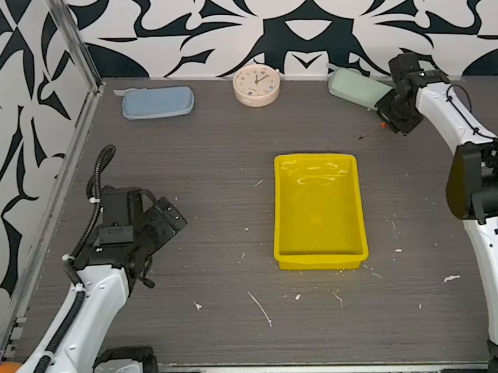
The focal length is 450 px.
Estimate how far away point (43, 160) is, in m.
1.048
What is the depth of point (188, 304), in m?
0.859
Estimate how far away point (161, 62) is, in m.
1.233
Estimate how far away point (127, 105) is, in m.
1.140
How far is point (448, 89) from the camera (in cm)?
83.1
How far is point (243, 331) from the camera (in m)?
0.830
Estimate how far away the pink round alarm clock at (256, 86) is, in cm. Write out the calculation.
Physical span ≈ 12.5 cm
Endpoints: (233, 86), (280, 86)
Span in the image = 280 - 233 = 47 px
Depth = focal length * physical span / span in the image = 450 * 12.5 / 47 = 119.7 cm
